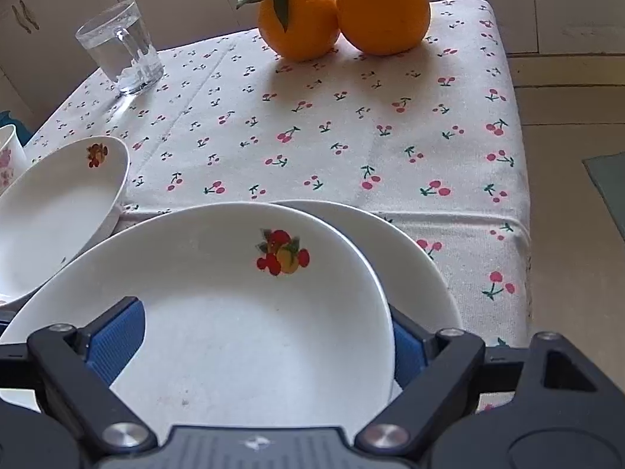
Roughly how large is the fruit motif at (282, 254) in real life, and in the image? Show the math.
Physical size ≈ 1.6 cm
Endpoints: (282, 230), (282, 273)
Size in the image = 273 − 230 = 43 px
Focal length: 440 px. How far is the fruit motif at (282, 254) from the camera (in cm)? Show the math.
Depth = focal length × physical size ÷ size in the image = 440 × 1.6 ÷ 43 = 16.4 cm
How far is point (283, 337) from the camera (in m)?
0.15
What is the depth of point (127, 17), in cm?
43.5
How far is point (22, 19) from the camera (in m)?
1.45
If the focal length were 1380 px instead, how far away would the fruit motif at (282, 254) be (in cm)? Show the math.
Depth = focal length × physical size ÷ size in the image = 1380 × 1.6 ÷ 43 = 51.3 cm
